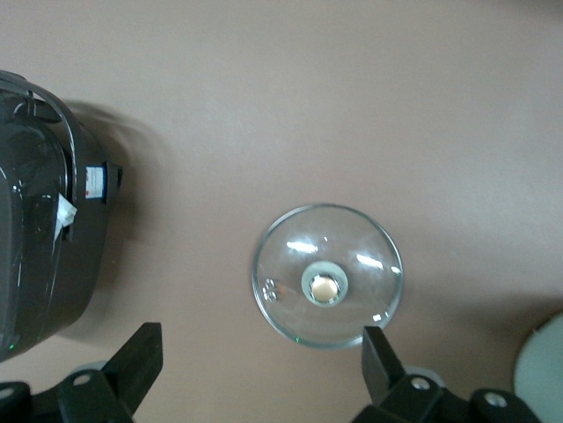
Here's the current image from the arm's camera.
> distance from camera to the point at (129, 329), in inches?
Estimated at 23.8 in.
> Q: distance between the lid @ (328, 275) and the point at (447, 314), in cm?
Looks like 20.9 cm.
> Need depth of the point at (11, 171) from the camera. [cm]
Estimated at 40.4 cm.
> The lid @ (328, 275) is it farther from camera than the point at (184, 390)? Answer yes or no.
No.
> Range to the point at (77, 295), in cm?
The camera is 51.2 cm from the point at (77, 295).
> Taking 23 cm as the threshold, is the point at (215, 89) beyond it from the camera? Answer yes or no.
Yes.
